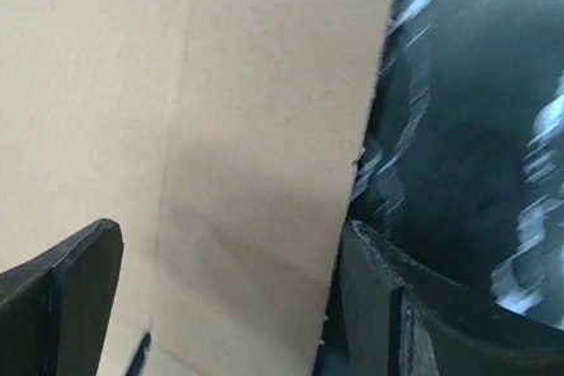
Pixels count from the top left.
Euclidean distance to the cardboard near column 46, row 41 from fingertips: 9.3 centimetres
